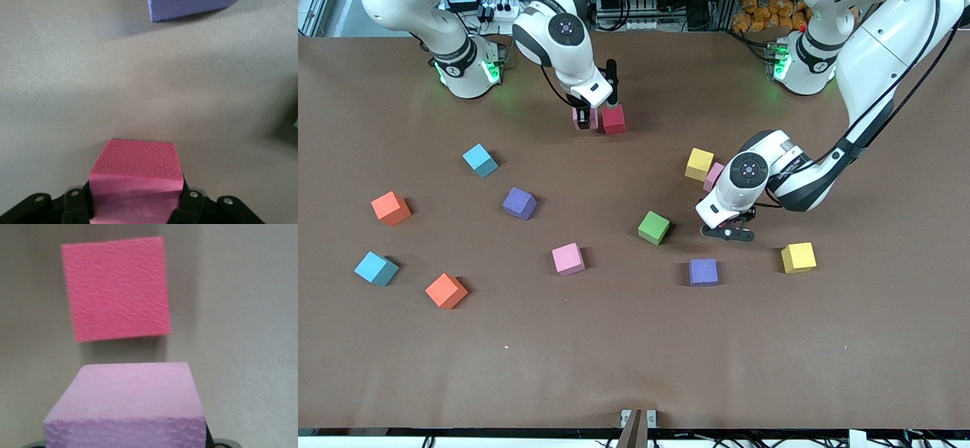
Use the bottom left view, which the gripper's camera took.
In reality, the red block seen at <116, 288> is 6cm wide.
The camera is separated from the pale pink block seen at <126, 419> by 11cm.
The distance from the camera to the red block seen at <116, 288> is 18cm.
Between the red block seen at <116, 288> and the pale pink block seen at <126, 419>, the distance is 9cm.
